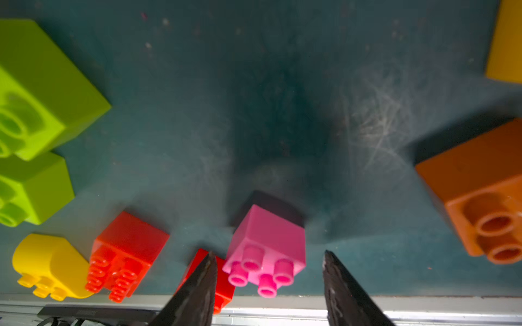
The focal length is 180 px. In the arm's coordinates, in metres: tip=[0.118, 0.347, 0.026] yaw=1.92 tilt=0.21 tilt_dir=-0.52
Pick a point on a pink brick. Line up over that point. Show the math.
Pink brick: at (265, 242)
Where the gripper would land: (264, 264)
Gap right in the image ≈ 0.001 m
Gap up in the image ≈ 0.024 m
Image right, in the arm's axes = (cos(yaw), sin(yaw)) = (cos(1.92), sin(1.92)) = (-0.342, 0.940)
Image up, in the arm's axes = (-sin(yaw), cos(yaw)) = (-0.940, -0.342)
Move = gap right × image right + gap up × image up = 0.001 × (-0.342, 0.940) + 0.024 × (-0.940, -0.342) = (-0.023, -0.007) m
Goal = tip + move = (0.118, 0.347) + (-0.023, -0.007) = (0.095, 0.340) m
Length of the move = √((-0.023)² + (-0.007)²) = 0.024 m
Lined up before moving (within 0.02 m)? 0.024 ≥ 0.02, so no
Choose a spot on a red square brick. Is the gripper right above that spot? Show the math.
Red square brick: at (224, 294)
Where the gripper would land: (264, 264)
Gap right in the image ≈ -0.022 m
Gap up in the image ≈ -0.029 m
Image right, in the arm's axes = (cos(yaw), sin(yaw)) = (cos(1.92), sin(1.92)) = (-0.342, 0.940)
Image up, in the arm's axes = (-sin(yaw), cos(yaw)) = (-0.940, -0.342)
Move = gap right × image right + gap up × image up = -0.022 × (-0.342, 0.940) + (-0.029) × (-0.940, -0.342) = (0.035, -0.011) m
Goal = tip + move = (0.118, 0.347) + (0.035, -0.011) = (0.153, 0.336) m
Length of the move = √(0.035² + (-0.011)²) = 0.037 m
Lined up (within 0.02 m)? 0.037 ≥ 0.02, so no
